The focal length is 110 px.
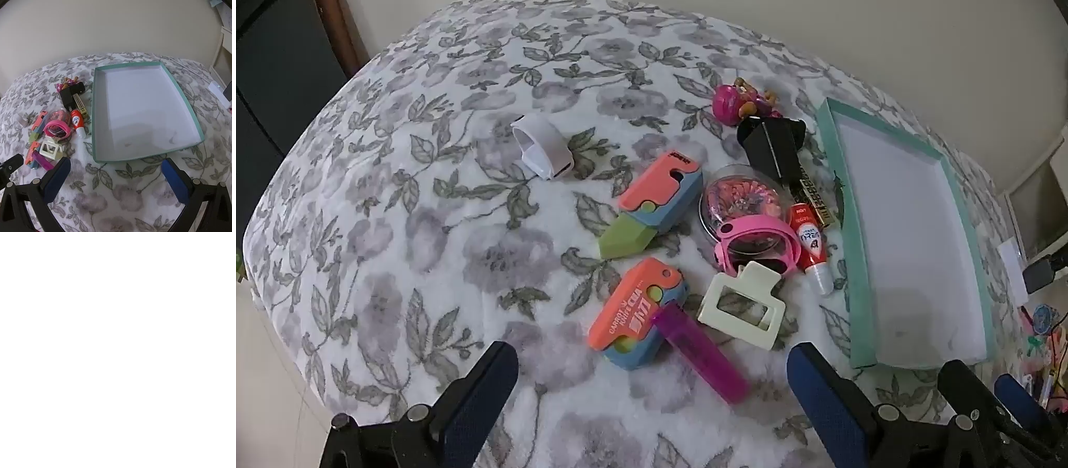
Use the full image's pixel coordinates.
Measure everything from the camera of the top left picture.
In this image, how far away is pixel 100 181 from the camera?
17.7 cm

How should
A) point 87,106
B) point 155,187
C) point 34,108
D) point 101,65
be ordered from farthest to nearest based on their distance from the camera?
point 101,65 > point 34,108 > point 87,106 > point 155,187

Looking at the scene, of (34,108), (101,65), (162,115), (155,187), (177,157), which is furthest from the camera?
(101,65)

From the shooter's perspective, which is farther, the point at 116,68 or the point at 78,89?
the point at 116,68

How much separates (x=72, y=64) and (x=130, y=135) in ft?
1.393

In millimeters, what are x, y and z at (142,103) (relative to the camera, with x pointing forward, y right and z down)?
(266, 65, -31)

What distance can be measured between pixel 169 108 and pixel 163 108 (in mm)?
15

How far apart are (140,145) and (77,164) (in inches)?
5.22

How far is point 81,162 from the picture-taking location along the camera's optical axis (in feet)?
0.659

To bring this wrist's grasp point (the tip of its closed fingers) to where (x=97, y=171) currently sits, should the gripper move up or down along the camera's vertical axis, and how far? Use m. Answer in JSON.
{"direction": "down", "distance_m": 0.058}

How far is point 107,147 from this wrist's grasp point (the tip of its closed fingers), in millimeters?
91

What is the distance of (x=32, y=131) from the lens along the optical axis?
0.257 metres

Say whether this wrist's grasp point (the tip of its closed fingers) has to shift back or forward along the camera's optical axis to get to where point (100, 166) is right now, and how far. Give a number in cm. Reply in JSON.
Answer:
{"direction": "forward", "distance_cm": 6.9}

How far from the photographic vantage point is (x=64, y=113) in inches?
9.64

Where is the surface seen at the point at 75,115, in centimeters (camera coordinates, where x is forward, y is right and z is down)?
(24.5, -9.5, -0.2)

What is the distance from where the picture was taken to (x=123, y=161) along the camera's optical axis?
19.7 centimetres

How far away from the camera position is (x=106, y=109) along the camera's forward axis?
26.5cm

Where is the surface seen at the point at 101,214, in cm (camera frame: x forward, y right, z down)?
(13.9, -2.8, 17.7)

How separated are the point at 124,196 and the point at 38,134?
257 mm

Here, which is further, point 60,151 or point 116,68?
point 116,68

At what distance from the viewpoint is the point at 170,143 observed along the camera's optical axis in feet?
0.667

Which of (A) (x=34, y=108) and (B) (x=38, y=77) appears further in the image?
(B) (x=38, y=77)

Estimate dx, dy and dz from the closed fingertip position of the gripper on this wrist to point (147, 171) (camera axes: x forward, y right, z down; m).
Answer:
(0.055, 0.058, 0.055)

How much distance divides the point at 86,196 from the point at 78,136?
0.131 metres

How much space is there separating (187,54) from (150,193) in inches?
23.18

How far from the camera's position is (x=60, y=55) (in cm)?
48.5

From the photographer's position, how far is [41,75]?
44.6cm
